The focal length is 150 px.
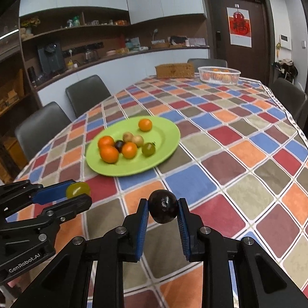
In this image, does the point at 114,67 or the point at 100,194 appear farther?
the point at 114,67

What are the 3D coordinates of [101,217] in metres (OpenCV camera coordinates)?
(-0.085, 0.099, 0.207)

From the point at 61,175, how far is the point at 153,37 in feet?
7.587

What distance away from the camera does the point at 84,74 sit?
103.2 centimetres

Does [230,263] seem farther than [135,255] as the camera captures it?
Yes

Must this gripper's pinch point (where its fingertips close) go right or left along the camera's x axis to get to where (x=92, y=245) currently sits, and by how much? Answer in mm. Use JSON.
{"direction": "left", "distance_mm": 45}

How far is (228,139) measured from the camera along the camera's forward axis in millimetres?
303

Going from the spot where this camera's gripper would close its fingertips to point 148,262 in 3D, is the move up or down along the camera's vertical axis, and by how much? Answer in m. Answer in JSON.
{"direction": "down", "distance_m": 0.090}

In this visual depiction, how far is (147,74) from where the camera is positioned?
190.5 centimetres

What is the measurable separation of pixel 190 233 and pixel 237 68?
2453 millimetres

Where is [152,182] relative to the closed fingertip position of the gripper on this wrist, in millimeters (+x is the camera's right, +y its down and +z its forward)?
(-11, 5, 120)

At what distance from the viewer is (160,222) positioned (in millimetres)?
108

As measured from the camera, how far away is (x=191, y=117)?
15.87 inches

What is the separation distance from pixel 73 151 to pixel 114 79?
1271 millimetres

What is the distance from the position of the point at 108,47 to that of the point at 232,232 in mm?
2316

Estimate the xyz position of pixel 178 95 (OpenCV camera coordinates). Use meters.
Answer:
(0.101, -0.247, 0.573)

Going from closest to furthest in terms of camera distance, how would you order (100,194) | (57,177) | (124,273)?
(124,273), (100,194), (57,177)

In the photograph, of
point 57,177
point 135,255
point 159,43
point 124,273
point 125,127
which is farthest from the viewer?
point 159,43

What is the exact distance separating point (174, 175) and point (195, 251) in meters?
0.189

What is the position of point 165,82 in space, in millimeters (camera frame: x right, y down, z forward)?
(64, -436, 812)

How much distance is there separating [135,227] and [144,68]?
212.4 centimetres

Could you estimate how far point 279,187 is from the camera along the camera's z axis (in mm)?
182

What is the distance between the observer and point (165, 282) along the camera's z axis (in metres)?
0.123

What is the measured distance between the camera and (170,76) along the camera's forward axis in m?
0.875

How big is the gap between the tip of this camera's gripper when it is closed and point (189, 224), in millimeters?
49

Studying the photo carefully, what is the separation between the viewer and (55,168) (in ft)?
1.095
